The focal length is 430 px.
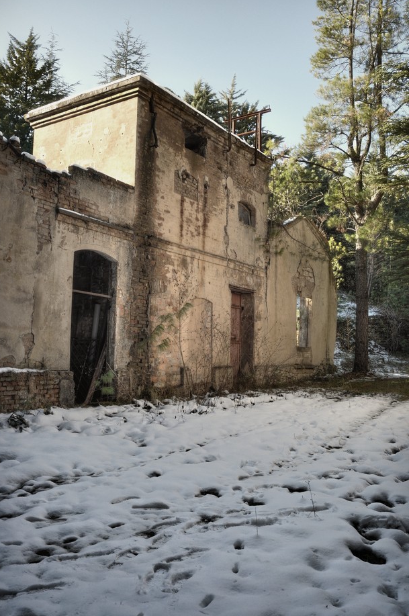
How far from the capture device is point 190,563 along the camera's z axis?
7.89 ft

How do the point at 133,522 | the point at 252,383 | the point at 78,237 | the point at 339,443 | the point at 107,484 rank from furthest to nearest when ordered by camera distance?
the point at 252,383 > the point at 78,237 > the point at 339,443 > the point at 107,484 > the point at 133,522

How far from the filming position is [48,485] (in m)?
3.70

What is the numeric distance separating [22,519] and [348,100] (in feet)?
54.0

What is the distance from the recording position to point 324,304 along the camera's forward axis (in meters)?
16.4

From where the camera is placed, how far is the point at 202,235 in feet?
34.9

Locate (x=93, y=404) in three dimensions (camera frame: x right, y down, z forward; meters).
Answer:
(-1.98, 1.73, 7.75)

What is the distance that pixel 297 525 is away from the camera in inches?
113

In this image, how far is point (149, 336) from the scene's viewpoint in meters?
8.88

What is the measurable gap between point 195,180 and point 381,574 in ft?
31.0

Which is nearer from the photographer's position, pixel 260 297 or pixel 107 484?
pixel 107 484

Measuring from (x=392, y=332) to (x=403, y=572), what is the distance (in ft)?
82.3

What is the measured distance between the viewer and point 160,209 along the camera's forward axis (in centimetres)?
946

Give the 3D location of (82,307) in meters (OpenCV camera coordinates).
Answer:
(-2.60, -0.01, 9.24)

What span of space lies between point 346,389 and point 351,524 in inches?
355

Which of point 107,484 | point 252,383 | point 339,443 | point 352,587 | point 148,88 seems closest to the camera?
point 352,587

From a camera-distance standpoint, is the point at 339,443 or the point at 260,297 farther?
the point at 260,297

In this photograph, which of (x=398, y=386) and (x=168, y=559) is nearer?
(x=168, y=559)

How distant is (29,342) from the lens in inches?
263

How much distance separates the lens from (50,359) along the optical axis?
7012 millimetres

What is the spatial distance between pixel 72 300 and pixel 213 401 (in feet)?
12.4

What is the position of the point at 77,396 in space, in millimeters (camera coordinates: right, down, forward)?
(-2509, 1752, 8561)

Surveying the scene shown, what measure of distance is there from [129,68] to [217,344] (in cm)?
2135
